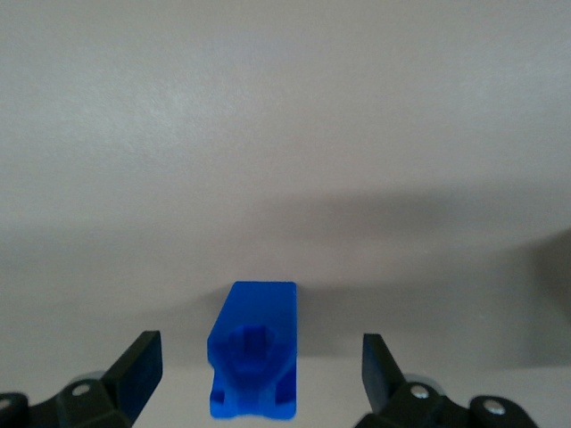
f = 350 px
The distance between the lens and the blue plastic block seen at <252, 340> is 174 mm.
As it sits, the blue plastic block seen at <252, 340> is 91 mm tall.
